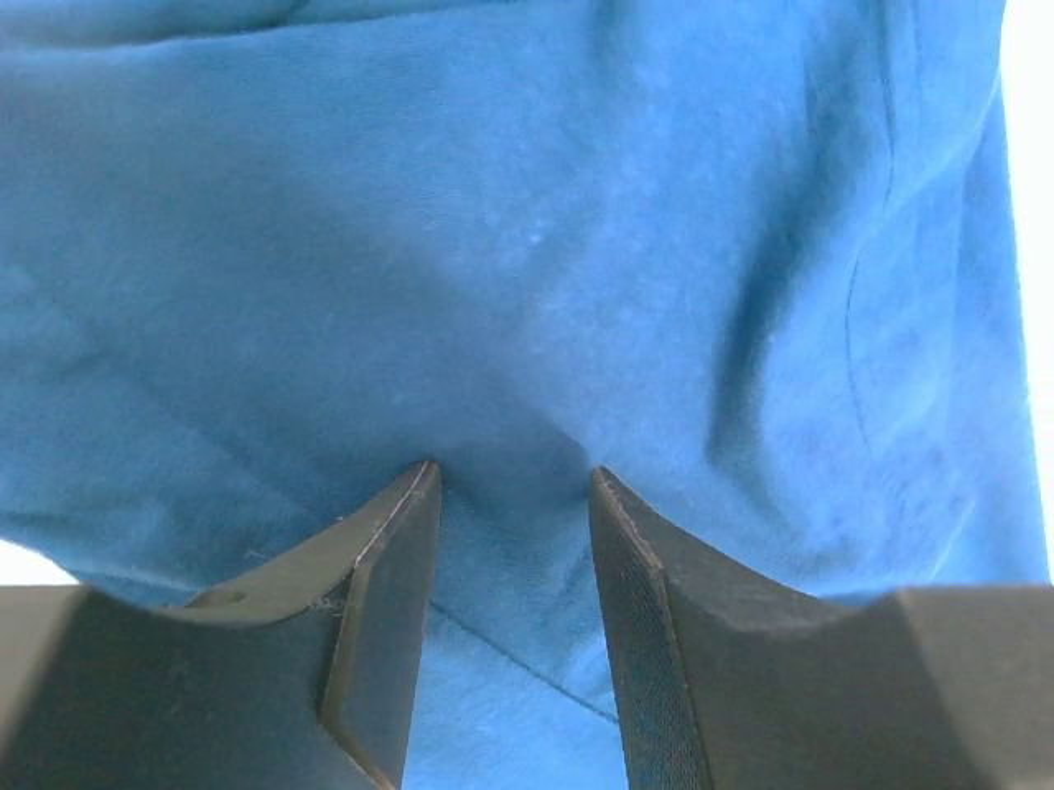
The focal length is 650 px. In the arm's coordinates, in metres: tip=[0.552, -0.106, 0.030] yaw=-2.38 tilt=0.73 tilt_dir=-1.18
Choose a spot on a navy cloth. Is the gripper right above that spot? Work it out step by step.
Navy cloth: pixel (685, 246)
Spot straight below the gripper: (506, 477)
Error right in the image ~ 0.043 m
Error up in the image ~ 0.053 m
Image right, in the arm's axes = (cos(yaw), sin(yaw)) = (cos(-2.38), sin(-2.38)) = (-0.724, -0.690)
Image up, in the arm's axes = (-sin(yaw), cos(yaw)) = (0.690, -0.724)
Move = error right * image right + error up * image up = 0.043 * (-0.724, -0.690) + 0.053 * (0.690, -0.724) = (0.005, -0.068) m
Goal = tip + move = (0.552, -0.106) + (0.005, -0.068) = (0.557, -0.174) m
Length of the move = sqrt(0.005**2 + (-0.068)**2) = 0.068 m
Lined up (within 0.02 m)? 0.068 >= 0.02, so no
